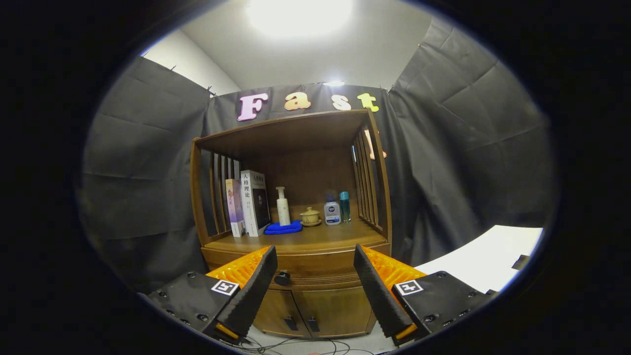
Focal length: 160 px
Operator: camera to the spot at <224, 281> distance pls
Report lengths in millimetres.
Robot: 66 mm
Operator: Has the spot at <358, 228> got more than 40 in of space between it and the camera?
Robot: No
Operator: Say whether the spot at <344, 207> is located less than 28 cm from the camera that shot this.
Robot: No
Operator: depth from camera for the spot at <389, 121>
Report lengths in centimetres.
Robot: 131.0 cm
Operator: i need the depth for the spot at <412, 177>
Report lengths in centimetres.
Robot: 101.6 cm
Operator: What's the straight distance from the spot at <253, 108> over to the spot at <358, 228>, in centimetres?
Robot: 141.3 cm
